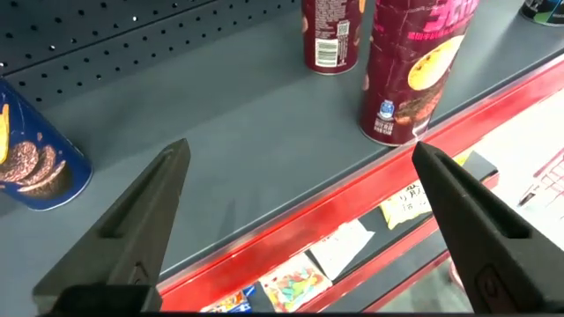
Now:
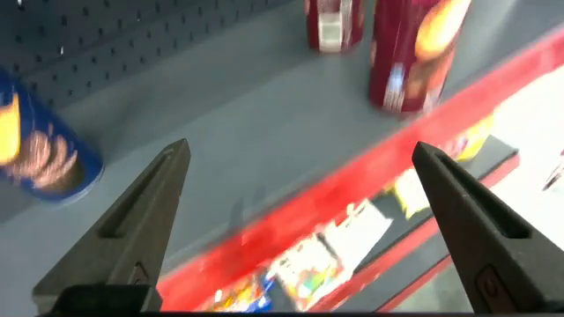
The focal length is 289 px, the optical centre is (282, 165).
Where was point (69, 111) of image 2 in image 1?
[57, 112]
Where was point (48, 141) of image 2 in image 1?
[36, 144]
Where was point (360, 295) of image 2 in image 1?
[340, 302]
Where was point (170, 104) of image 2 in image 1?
[163, 111]
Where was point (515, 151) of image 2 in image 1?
[495, 169]
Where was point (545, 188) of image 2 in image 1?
[519, 205]
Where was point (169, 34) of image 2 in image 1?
[165, 39]
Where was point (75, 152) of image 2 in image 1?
[63, 156]
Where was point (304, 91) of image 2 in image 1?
[298, 109]
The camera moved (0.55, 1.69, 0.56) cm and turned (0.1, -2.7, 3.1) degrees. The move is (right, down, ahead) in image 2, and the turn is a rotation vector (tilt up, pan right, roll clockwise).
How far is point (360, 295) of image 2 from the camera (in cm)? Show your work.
Match in image 1: (340, 302)
Lens distortion: small
Without the rotation = (340, 302) rotated by (-0.1, 2.7, -3.1) degrees = (362, 300)
Parallax in y = 300 - 295 = 5 px, too small to triangulate
Depth by eye: about 91.8 cm
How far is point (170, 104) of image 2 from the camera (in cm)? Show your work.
Match in image 1: (163, 111)
Lens distortion: small
Without the rotation = (163, 111) rotated by (-0.1, 2.7, -3.1) degrees = (176, 119)
Parallax in y = 119 - 104 = 15 px
Pixels from centre = 119 - 165 = -46 px
Depth = (focal length * move down - pixels from centre * move ahead) / parallax = (289 * 1.69 - (-46) * 0.56) / 15 = (488.41 - (-25.76)) / 15 = 514.17 / 15 = 34.3 cm
